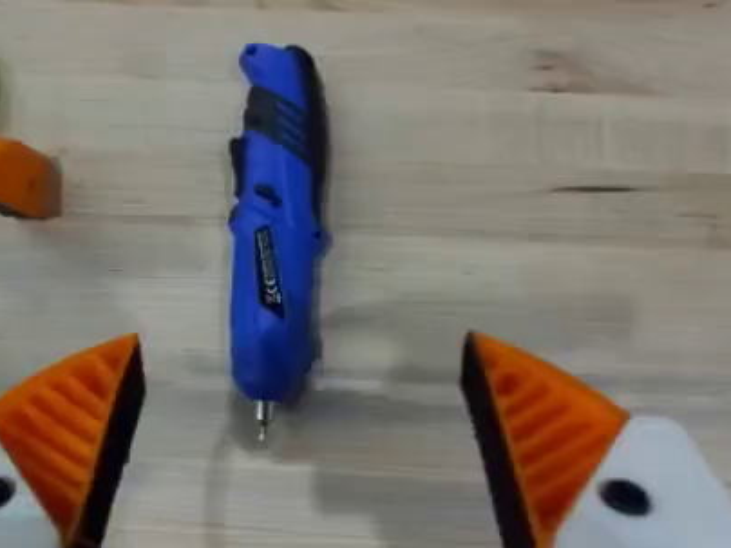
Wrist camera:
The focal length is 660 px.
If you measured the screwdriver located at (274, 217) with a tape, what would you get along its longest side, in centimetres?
20 cm
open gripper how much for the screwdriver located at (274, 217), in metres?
0.05 m
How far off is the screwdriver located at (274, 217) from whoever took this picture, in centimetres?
36 cm
